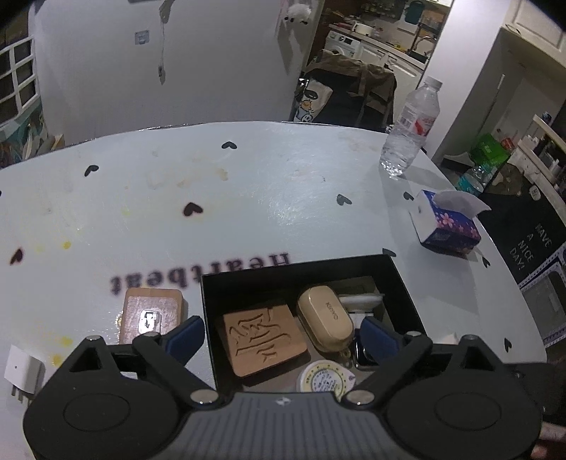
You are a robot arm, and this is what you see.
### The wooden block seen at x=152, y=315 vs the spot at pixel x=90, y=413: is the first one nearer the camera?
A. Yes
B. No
B. No

